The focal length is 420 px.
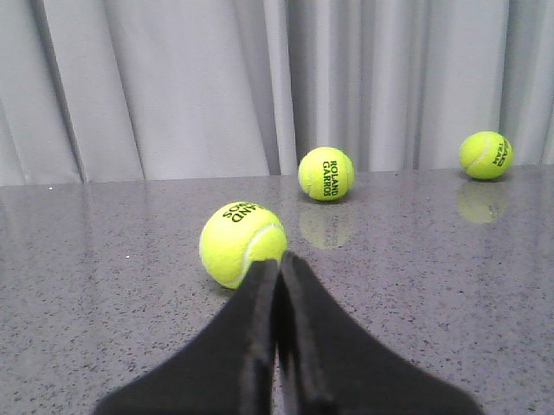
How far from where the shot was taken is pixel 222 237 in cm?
31.0

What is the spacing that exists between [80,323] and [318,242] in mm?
216

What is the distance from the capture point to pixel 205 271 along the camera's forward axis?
37.0 cm

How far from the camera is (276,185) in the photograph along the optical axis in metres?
0.616

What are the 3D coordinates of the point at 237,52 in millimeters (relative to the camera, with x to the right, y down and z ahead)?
(-58, -197, 615)

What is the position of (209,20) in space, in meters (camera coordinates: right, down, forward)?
(-0.097, -0.237, 0.600)

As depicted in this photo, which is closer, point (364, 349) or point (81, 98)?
point (364, 349)

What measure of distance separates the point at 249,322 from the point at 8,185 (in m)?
0.751

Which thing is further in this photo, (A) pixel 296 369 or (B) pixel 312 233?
(B) pixel 312 233

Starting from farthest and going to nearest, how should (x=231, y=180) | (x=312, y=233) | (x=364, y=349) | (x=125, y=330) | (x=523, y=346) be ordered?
1. (x=231, y=180)
2. (x=312, y=233)
3. (x=125, y=330)
4. (x=523, y=346)
5. (x=364, y=349)

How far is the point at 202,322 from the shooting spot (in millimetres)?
298

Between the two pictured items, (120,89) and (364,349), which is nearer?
(364,349)

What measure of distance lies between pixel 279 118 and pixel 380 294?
38.5 centimetres

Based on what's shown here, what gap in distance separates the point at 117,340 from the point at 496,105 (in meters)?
0.592

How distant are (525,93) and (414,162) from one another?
0.606 feet

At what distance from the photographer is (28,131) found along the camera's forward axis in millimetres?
647

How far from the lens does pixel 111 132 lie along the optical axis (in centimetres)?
64.6

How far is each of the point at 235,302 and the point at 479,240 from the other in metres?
0.367

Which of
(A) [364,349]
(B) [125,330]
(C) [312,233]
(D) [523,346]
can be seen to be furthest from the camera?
(C) [312,233]

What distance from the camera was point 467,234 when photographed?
41.8 cm

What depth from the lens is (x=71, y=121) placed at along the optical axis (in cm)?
64.5

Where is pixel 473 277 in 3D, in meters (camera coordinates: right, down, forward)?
(0.155, 0.070, 0.338)

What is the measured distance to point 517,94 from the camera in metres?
0.640
